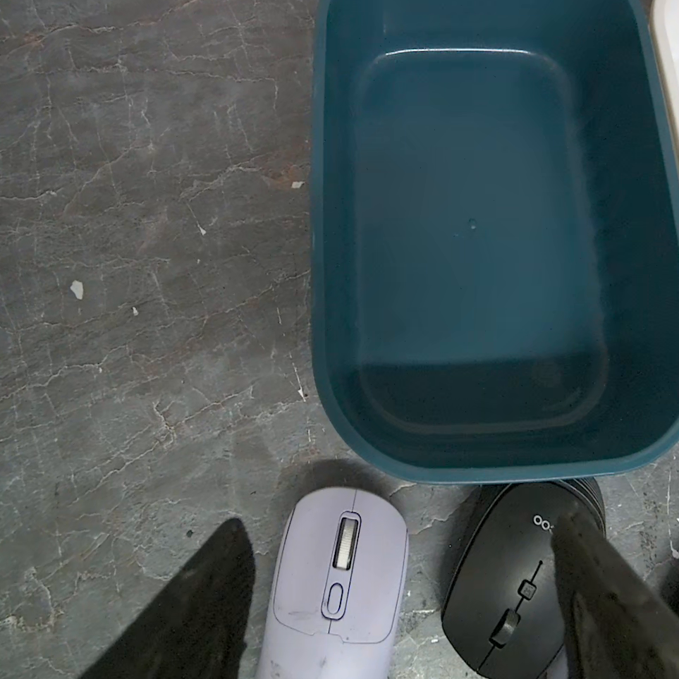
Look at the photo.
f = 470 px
Move the end effector until it points at the lilac mouse near x=338, y=612 — how far in each direction, sideways and vertical, in centimetres?
2.8 left and 11.4 down
How far in the gripper's pointing direction does the lilac mouse near x=338, y=612 lie beyond the fingertips, in centimetres?
5.5
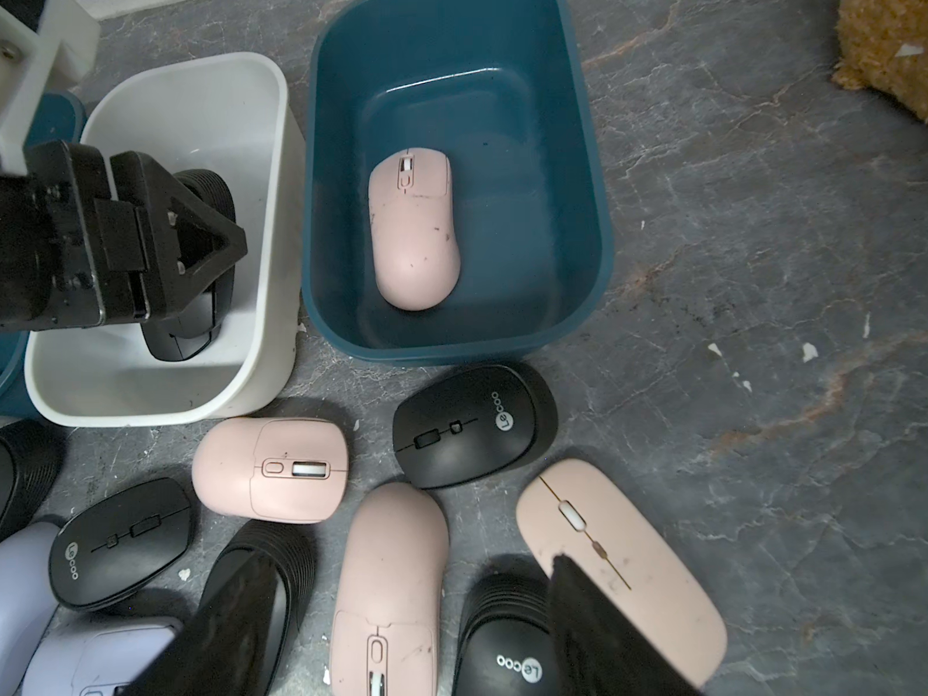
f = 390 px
Move the end effector until it points at the white bin near x=276, y=211 — how far in each direction, sideways and vertical, in centimetres?
8.7 left and 5.0 up
How far in the gripper's pointing direction does the white bin near x=276, y=211 lie beyond the fingertips, in centimetres?
18.8
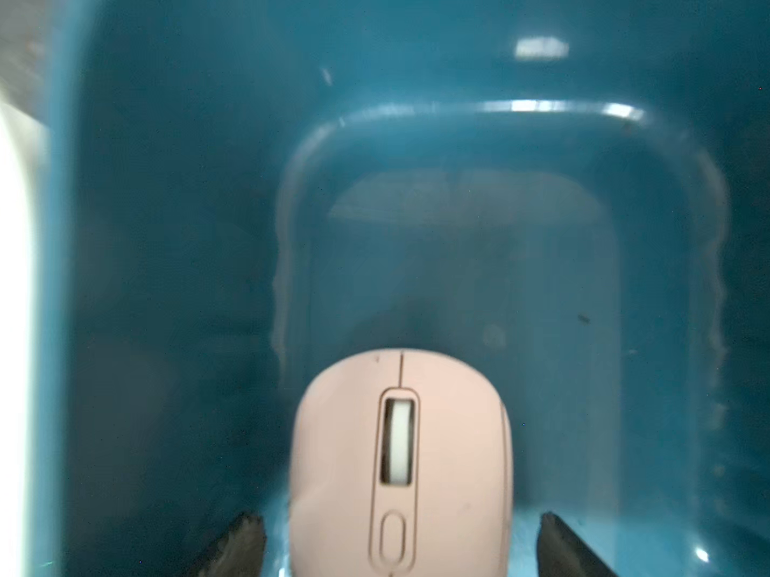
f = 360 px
Move the end effector until it points at the pink mouse near x=401, y=475 — how far in each direction, sideways and vertical, in centimetres?
0.1 left and 1.7 up
